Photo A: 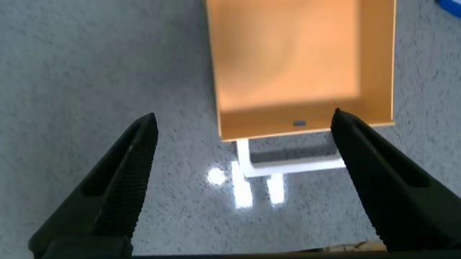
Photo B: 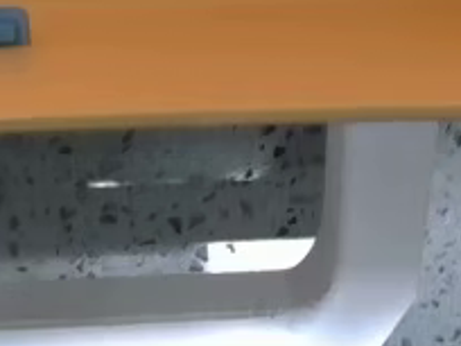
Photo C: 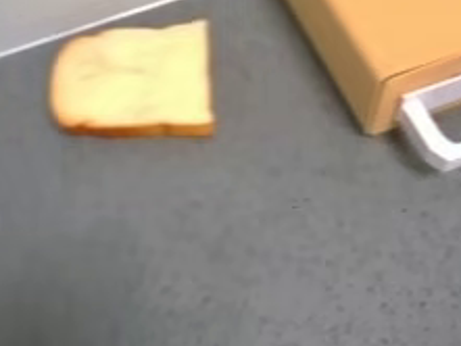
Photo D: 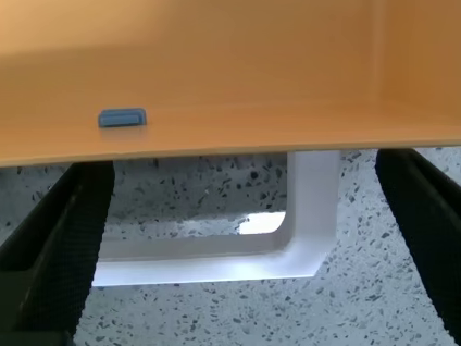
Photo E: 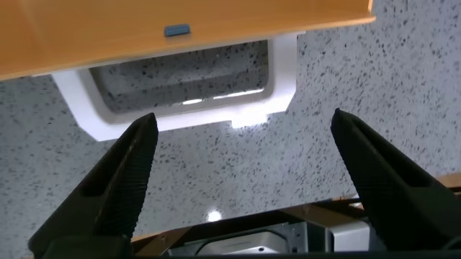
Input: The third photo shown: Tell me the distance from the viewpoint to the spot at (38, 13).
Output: roughly 58cm
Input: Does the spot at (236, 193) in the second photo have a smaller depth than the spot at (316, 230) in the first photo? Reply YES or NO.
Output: YES
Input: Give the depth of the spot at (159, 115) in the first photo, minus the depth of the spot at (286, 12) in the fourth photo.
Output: 18cm
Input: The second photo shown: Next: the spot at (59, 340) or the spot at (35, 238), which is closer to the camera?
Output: the spot at (59, 340)
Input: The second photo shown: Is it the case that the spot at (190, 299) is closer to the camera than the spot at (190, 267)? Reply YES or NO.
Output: YES
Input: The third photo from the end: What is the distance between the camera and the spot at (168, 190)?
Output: roughly 52cm
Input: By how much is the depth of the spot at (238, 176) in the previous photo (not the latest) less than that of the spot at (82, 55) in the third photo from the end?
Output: 41cm
